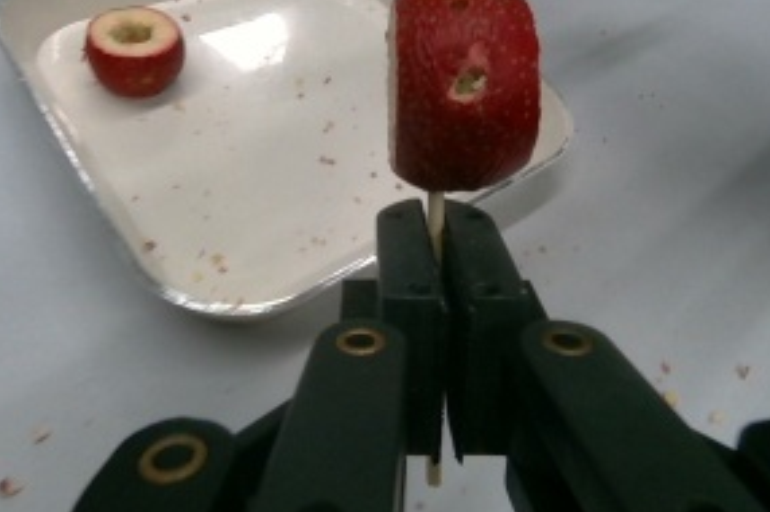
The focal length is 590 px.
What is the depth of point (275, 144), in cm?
18.6
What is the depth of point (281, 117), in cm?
19.4
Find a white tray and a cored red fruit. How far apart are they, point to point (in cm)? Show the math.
White tray: at (240, 181), depth ≈ 17.4 cm
Cored red fruit: at (461, 28), depth ≈ 6.8 cm
Gap across the image ≈ 5.0 cm
Depth gap = 17.4 - 6.8 = 10.6 cm
Total distance = √(gap across the image² + depth gap²) = √(5.0² + 10.6²) = 11.7 cm
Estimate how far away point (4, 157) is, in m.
0.17
